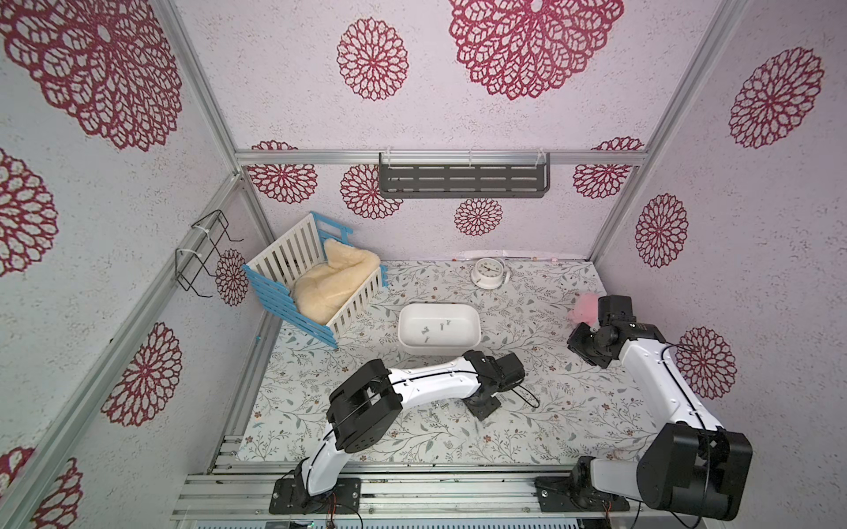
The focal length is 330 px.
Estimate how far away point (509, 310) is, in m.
1.10
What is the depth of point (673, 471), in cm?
43.4
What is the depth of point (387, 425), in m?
0.50
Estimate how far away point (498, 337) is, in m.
1.03
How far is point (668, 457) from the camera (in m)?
0.42
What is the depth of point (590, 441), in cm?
83.4
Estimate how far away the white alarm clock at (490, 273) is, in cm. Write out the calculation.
Edges: (470, 273), (509, 273)
Real span ~ 13.7 cm
Span in pixels = 509 - 470 = 39 px
Distance = focal length * real span / span in pixels = 330 * 13.7 / 39 = 115.9 cm
